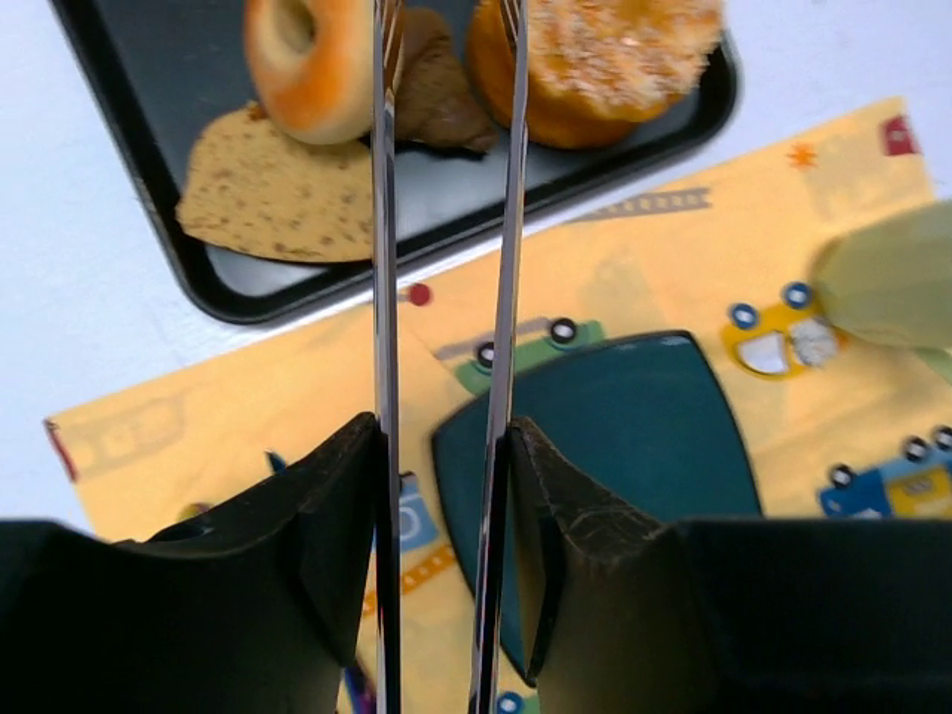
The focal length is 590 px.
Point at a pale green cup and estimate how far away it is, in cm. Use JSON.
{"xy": [893, 275], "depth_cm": 30.7}
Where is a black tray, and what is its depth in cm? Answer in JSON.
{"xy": [238, 290], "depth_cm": 33.6}
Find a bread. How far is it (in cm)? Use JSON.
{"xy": [307, 66], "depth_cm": 26.5}
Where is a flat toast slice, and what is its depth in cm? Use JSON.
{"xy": [275, 203], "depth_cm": 31.5}
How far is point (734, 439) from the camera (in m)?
0.355
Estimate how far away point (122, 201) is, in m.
0.329
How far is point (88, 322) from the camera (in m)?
0.330
